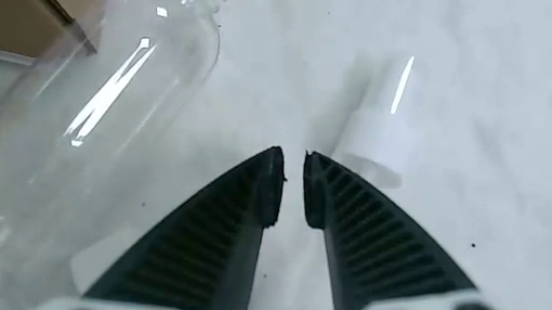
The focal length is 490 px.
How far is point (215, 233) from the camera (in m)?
0.100
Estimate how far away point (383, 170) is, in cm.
17.3
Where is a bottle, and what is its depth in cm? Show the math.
Pixel: (65, 140)
Opposite edges: (31, 70), (145, 161)
Size in pixels = √((145 - 31)² + (161 - 70)²) = 146 px
Physical size ≈ 5.1 cm
Distance from the camera = focal length × physical size / size in pixels = 490 × 5.1 / 146 = 17.1 cm
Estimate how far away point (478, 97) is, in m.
0.186
